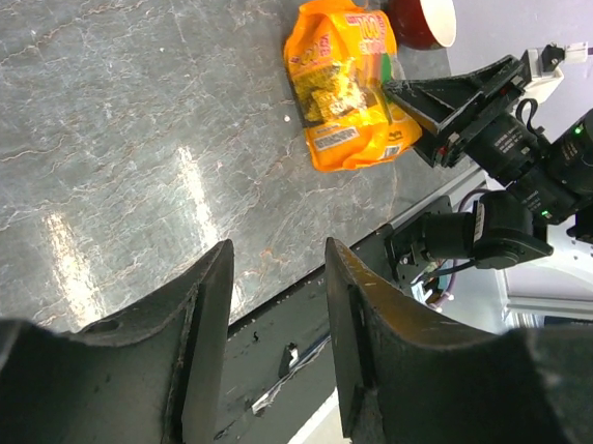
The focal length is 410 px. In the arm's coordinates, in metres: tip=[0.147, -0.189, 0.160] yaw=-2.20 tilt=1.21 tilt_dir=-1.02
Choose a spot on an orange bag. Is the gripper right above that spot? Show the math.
Orange bag: at (340, 50)
Where the gripper would land: (106, 255)
Offset right in the image ≈ 0.171 m
Offset up in the image ≈ 0.184 m
Image right, in the arm's axes = (cos(yaw), sin(yaw)) = (cos(-2.20), sin(-2.20)) = (-0.589, -0.808)
Image up, in the arm's axes = (-sin(yaw), cos(yaw)) = (0.808, -0.589)
Move = offset right · image right + offset up · image up = 0.171 · (-0.589, -0.808) + 0.184 · (0.808, -0.589) = (0.048, -0.247) m
New position = tip + move = (0.147, -0.189) + (0.048, -0.247) = (0.195, -0.436) m
Distance to move = √(0.048² + (-0.247)²) = 0.252 m
Lined up (within 0.02 m)? 0.252 ≥ 0.02, so no
